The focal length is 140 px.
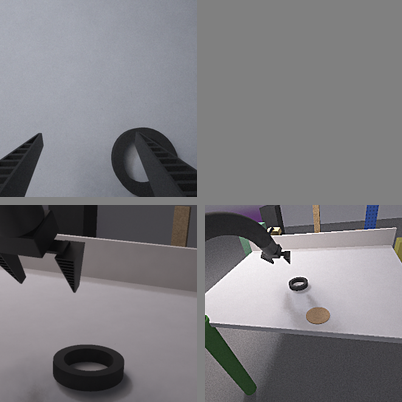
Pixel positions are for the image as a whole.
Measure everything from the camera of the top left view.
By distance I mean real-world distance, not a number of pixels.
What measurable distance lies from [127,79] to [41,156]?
22.4 centimetres

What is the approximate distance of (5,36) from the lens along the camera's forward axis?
302 millimetres

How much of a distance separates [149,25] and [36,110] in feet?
1.046

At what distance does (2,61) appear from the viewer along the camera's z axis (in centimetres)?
28.5

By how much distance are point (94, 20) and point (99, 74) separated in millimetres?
139

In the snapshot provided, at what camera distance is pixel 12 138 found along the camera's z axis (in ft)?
0.813

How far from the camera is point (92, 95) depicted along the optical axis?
0.281 meters

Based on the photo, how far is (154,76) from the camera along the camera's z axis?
0.303 metres

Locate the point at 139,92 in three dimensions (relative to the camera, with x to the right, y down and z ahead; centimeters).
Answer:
(8.3, -1.3, 29.1)

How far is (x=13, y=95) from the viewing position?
268 millimetres

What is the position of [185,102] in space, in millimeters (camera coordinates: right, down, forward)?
(176, 7, 293)

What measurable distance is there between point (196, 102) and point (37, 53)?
0.347m

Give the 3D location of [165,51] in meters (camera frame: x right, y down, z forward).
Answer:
(0.148, -0.104, 0.321)

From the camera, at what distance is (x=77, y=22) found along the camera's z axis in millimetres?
326

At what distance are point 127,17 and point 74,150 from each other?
32.1 centimetres

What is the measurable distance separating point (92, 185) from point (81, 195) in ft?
0.080

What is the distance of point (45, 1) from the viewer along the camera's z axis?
335 millimetres

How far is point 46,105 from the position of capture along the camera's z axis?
0.880ft
